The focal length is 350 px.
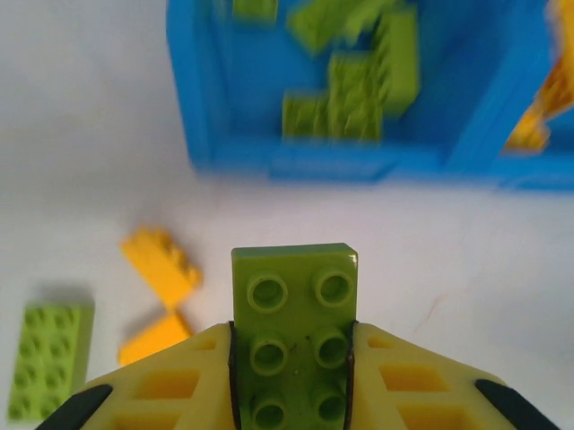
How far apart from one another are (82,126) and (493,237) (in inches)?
11.77

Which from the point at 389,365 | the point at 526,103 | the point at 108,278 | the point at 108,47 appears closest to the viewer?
the point at 389,365

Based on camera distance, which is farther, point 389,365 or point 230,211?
point 230,211

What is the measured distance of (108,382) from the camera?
64 millimetres

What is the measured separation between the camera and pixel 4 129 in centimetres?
23.5

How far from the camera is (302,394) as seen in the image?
85 millimetres

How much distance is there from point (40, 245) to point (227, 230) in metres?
0.12

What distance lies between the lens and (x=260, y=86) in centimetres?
25.1

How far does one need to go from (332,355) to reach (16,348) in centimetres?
22.3

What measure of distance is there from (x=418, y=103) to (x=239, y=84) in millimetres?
123

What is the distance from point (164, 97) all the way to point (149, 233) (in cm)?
10.5

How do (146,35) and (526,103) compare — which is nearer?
(526,103)

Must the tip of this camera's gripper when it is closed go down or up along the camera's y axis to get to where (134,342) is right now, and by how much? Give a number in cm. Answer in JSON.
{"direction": "down", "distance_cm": 4.1}

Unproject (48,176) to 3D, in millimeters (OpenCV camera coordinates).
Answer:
(-159, -25, 232)

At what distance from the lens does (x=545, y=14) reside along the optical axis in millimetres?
153

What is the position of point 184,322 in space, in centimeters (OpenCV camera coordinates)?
(-6.4, 6.8, 21.9)

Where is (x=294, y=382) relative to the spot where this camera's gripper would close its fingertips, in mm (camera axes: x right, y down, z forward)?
(0, 6, -8)

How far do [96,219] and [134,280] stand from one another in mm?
48

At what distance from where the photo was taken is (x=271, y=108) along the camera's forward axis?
0.25 metres

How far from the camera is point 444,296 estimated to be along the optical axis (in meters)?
0.24

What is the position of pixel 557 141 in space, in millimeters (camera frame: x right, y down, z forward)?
(204, -55, 264)

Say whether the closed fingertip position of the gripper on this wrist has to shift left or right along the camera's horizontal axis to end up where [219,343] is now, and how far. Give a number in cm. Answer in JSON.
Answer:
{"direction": "left", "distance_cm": 1.7}

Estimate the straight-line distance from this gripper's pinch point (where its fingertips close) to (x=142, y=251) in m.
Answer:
0.14

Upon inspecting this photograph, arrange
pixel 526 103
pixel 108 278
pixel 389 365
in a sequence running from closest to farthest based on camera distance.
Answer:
pixel 389 365 < pixel 526 103 < pixel 108 278

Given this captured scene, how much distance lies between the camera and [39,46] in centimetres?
24.6

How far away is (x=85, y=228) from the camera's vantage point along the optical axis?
0.23 metres
